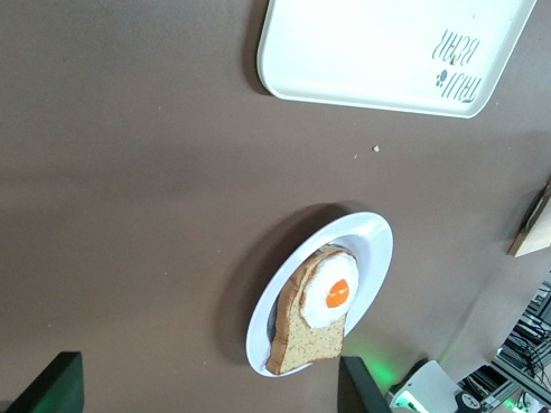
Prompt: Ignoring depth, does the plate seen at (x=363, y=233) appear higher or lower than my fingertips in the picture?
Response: Higher.

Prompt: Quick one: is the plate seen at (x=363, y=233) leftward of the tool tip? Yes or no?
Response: No.

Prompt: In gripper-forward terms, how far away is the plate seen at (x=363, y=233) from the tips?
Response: 31.1 centimeters.

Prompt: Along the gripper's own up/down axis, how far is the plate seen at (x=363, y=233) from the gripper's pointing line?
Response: 1.6 centimeters up.

